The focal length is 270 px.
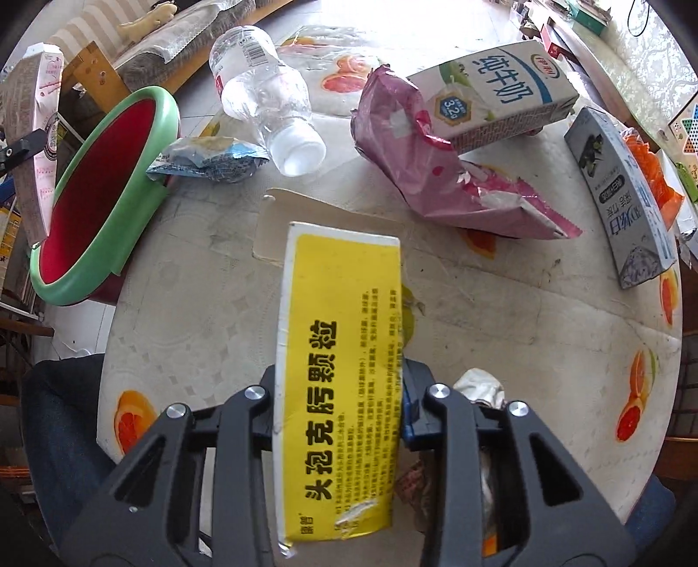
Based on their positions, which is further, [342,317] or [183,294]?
[183,294]

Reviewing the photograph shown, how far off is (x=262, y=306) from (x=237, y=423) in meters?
0.083

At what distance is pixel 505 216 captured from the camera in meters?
0.112

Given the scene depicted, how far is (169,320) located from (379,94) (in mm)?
183

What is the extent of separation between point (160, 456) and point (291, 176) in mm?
165

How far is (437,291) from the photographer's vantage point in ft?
0.453

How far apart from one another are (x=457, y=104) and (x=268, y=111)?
0.114 m

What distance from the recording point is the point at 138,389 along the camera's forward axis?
0.130m

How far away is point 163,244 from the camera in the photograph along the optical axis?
0.520 feet

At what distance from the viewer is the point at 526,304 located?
0.131m

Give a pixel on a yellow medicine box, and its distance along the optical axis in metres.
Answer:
[340,384], 0.075 metres

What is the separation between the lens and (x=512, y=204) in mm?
108

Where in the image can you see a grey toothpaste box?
(619, 196)

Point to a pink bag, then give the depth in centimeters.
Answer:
(444,175), 11.5 centimeters

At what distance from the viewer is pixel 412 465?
0.109 metres

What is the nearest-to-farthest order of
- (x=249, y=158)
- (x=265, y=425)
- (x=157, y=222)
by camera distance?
(x=265, y=425), (x=249, y=158), (x=157, y=222)

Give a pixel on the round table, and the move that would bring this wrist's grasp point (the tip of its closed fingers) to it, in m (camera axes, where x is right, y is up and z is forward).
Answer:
(523, 314), offset (0.100, 0.013, 0.000)

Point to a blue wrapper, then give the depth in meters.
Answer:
(209, 162), 0.144 meters

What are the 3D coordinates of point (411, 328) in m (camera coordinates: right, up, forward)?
(0.033, -0.028, 0.133)

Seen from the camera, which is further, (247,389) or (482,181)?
(482,181)

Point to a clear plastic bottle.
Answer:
[266, 100]

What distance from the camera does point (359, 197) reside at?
15.7 centimetres

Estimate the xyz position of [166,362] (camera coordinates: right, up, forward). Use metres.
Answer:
(-0.114, -0.057, 0.135)
